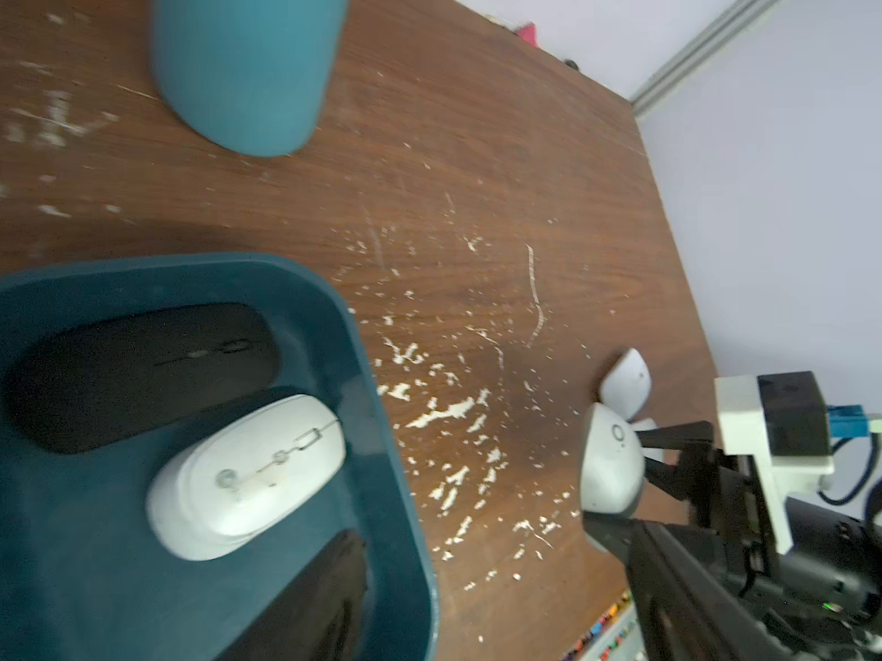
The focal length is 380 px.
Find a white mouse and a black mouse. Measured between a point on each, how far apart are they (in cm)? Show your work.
White mouse: at (246, 474), depth ≈ 20.0 cm
Black mouse: at (140, 373), depth ≈ 18.8 cm
Gap across the image ≈ 6.8 cm
Depth gap = 20.0 − 18.8 = 1.2 cm
Distance = √(gap across the image² + depth gap²) = √(6.8² + 1.2²) = 6.9 cm
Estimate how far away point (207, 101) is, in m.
0.232
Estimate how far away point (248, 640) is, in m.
0.060
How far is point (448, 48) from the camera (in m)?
0.454
